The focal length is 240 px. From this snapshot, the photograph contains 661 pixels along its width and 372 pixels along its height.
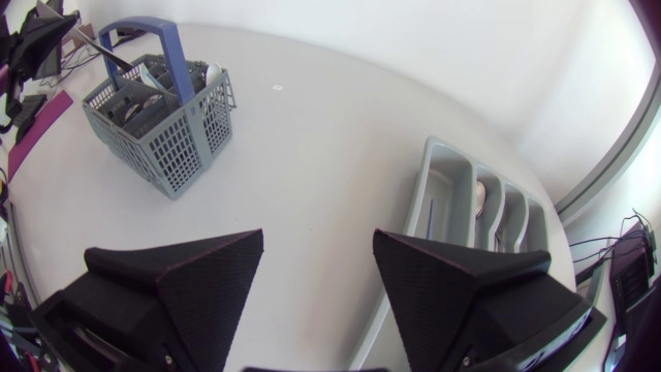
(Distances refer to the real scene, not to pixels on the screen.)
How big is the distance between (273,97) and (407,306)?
1.431 feet

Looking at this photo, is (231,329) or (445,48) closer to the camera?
(231,329)

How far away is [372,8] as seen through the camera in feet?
1.485

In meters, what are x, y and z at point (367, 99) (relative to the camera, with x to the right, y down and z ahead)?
(0.096, -0.155, 0.468)

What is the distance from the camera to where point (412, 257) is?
72mm

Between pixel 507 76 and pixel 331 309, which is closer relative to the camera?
pixel 331 309

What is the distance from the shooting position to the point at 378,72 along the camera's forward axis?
0.535 m

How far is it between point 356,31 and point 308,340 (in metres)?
0.631

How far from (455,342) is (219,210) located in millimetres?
322

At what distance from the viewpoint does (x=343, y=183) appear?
0.352 metres

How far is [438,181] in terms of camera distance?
1.184 ft

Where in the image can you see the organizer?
[439, 202]

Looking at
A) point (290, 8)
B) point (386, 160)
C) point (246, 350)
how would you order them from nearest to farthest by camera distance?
1. point (246, 350)
2. point (386, 160)
3. point (290, 8)

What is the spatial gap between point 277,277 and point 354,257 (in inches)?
4.05

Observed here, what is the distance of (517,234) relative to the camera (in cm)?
28.8

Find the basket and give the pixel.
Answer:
[166, 128]

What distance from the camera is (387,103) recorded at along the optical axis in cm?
46.8

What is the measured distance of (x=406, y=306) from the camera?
7.2 centimetres

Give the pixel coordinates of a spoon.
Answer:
(482, 196)

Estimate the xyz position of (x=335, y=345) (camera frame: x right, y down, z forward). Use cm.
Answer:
(1.6, 20.0, 22.1)
